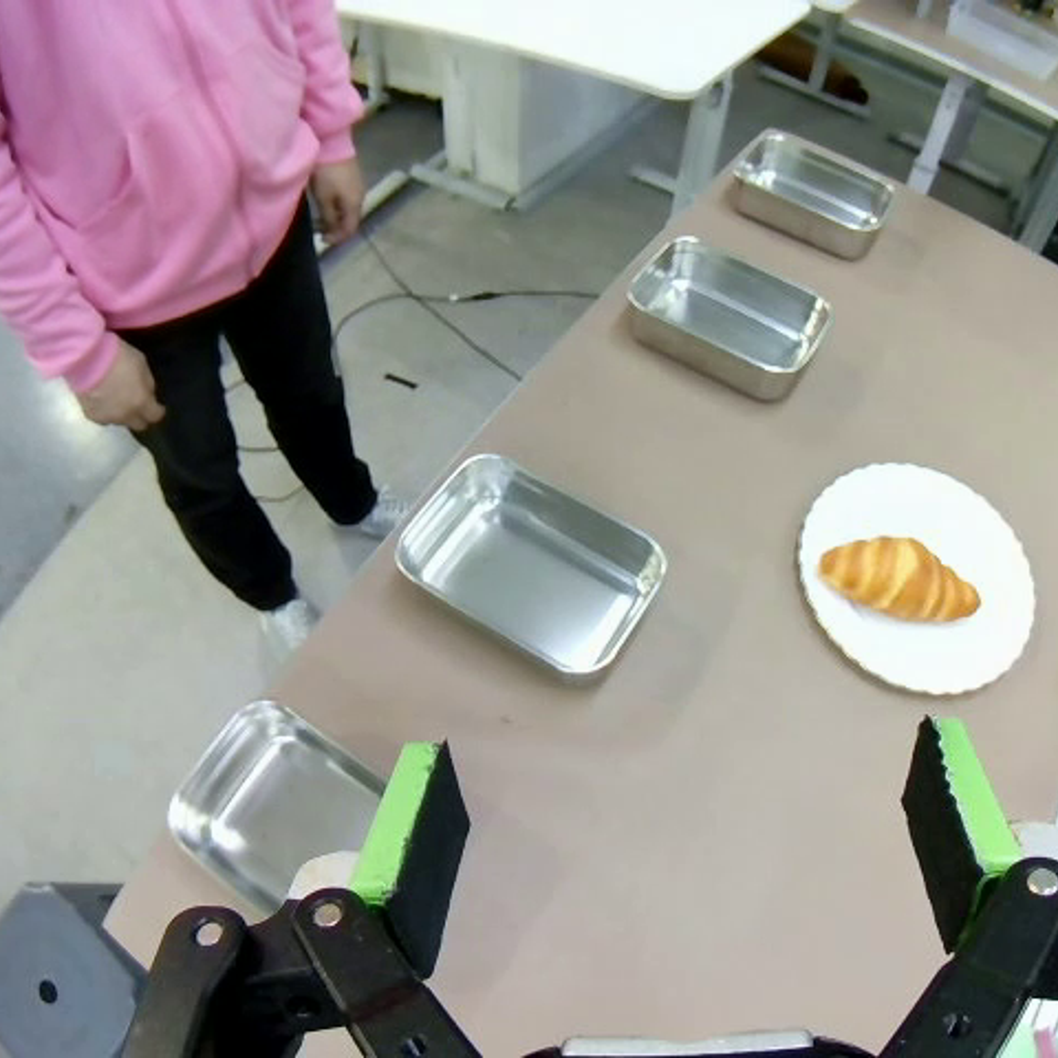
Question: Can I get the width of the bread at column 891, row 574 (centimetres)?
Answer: 6.6 centimetres.

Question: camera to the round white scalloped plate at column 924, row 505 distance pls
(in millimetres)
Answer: 699 millimetres.

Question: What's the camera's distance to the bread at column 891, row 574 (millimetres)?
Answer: 625 millimetres.

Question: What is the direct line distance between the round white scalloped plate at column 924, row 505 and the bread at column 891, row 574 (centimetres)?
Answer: 11.2 centimetres.

